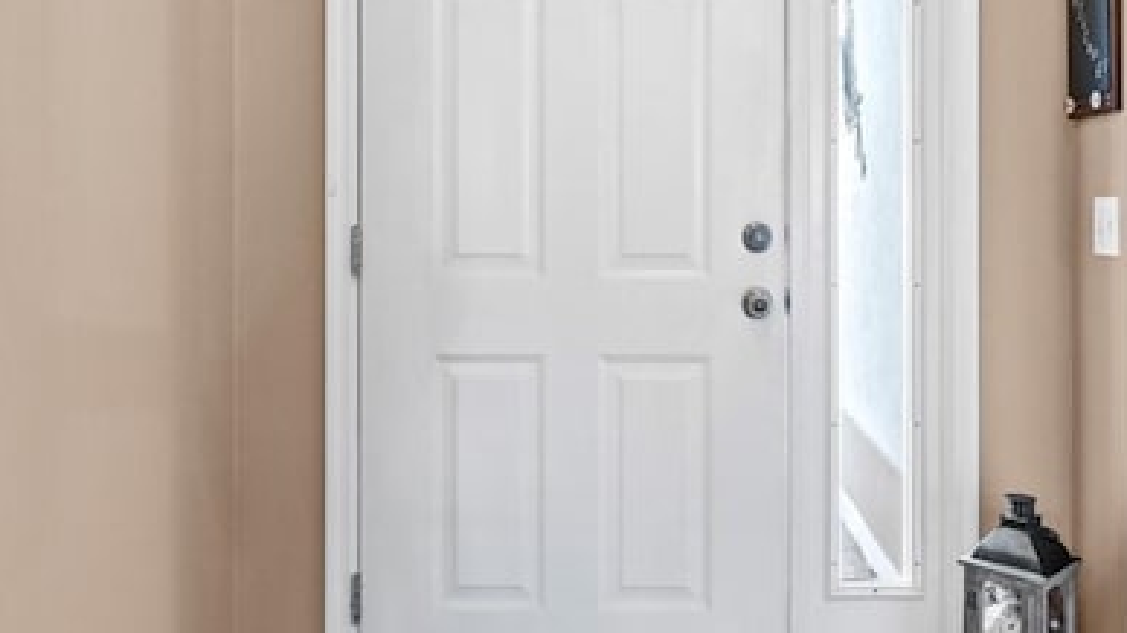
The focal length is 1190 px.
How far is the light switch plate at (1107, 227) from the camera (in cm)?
236.5
